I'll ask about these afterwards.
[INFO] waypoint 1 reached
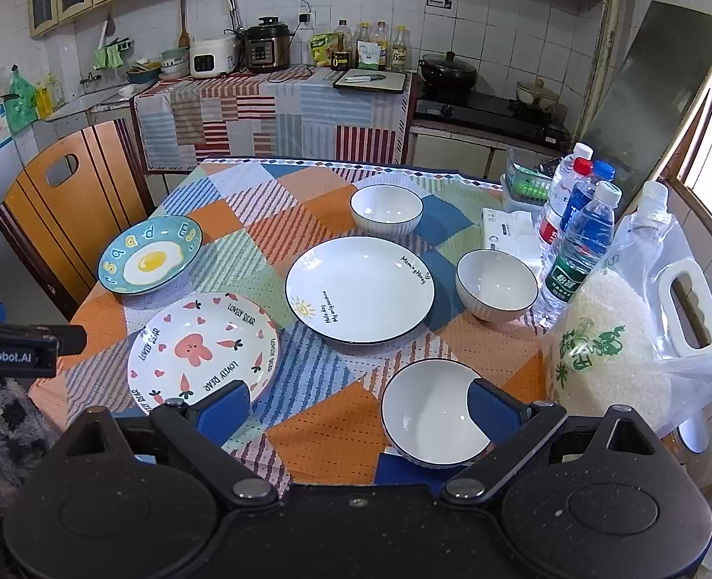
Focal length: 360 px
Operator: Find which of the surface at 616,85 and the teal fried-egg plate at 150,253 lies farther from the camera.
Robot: surface at 616,85
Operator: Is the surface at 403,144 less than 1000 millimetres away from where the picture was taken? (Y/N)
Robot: N
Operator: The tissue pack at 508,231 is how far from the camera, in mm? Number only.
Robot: 536
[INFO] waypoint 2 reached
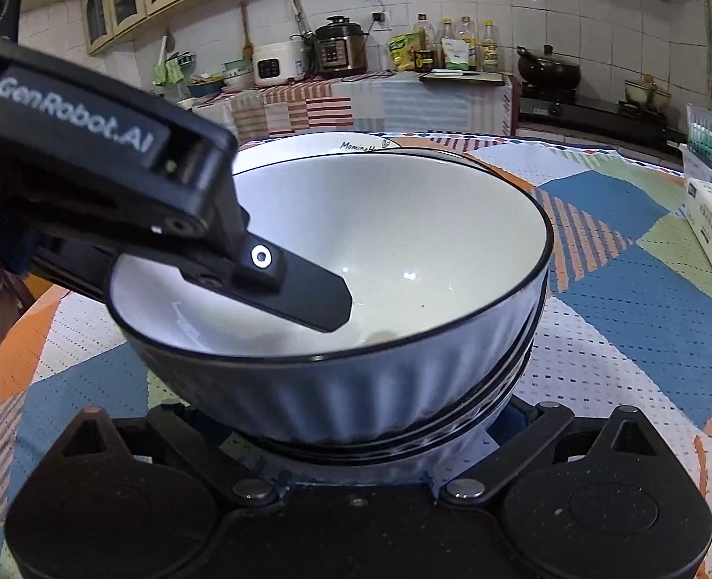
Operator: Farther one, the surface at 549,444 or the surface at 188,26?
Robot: surface at 188,26
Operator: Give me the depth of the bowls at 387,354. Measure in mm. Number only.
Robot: 57
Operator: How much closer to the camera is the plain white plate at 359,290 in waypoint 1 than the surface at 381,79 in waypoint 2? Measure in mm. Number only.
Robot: 612
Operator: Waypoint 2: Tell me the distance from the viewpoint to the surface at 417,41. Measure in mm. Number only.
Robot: 1233
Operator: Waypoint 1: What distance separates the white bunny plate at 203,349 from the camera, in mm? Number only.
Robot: 427
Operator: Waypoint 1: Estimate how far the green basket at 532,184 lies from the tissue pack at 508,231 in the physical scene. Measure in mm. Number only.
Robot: 134
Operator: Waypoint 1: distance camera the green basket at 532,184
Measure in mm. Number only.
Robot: 584
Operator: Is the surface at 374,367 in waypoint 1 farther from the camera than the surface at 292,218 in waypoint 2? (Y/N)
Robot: Y
